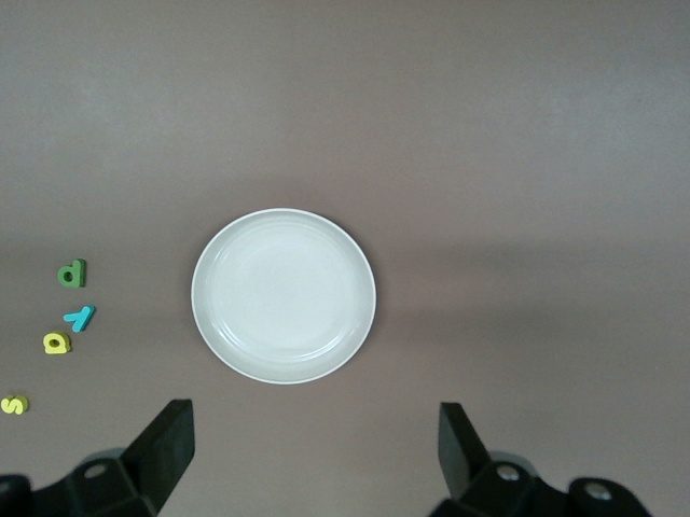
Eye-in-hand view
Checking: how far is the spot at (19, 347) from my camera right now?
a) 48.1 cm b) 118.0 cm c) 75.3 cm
a
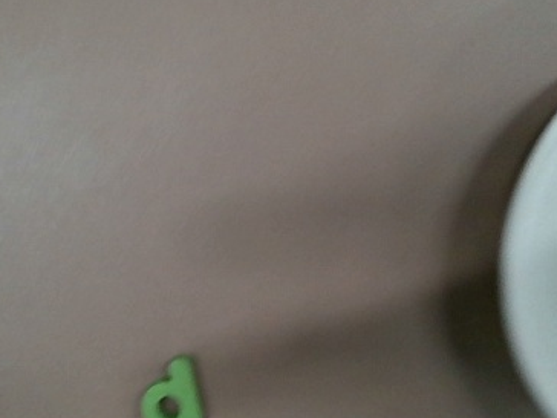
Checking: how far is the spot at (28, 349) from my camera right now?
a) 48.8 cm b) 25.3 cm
b
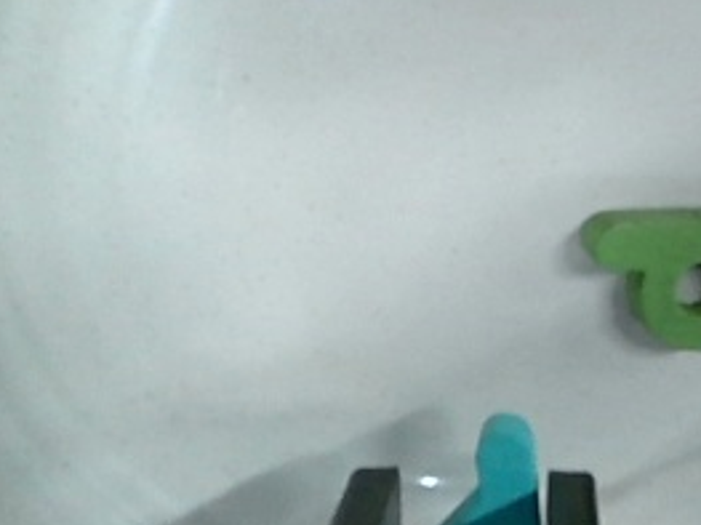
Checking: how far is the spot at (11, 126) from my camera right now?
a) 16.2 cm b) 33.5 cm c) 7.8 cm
a
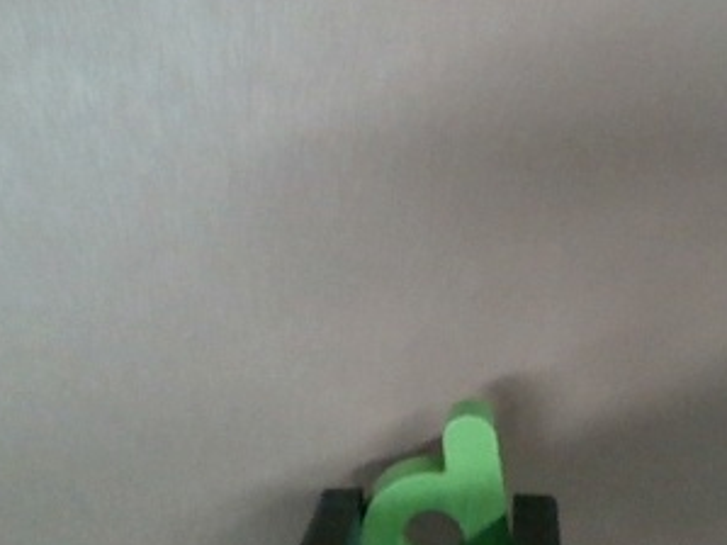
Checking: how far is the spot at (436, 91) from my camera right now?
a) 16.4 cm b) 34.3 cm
a
